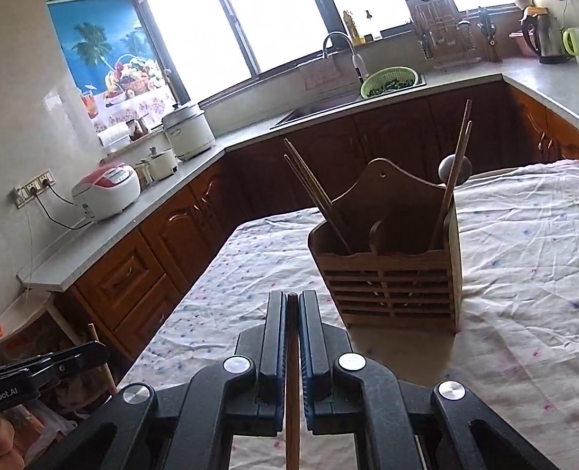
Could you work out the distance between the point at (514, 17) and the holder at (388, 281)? About 1.85 metres apart.
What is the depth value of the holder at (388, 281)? It's 0.32 metres away.
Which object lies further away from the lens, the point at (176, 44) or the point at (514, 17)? That would be the point at (176, 44).
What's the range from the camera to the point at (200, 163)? Close to 1.57 metres.
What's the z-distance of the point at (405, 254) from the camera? Around 0.29 metres.
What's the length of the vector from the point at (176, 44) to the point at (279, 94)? They're about 1.05 metres apart.
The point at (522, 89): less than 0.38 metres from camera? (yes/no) No.
